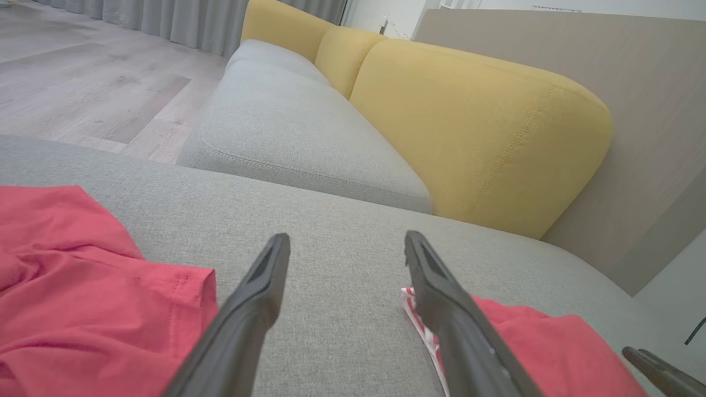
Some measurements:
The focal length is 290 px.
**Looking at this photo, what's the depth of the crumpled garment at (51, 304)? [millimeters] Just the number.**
129

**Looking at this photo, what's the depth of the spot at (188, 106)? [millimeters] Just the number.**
1566

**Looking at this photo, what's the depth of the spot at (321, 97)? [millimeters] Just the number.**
1100

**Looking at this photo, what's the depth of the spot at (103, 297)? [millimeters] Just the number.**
143

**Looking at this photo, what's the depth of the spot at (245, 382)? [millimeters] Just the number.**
61

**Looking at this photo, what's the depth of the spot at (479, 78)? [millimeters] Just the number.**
752

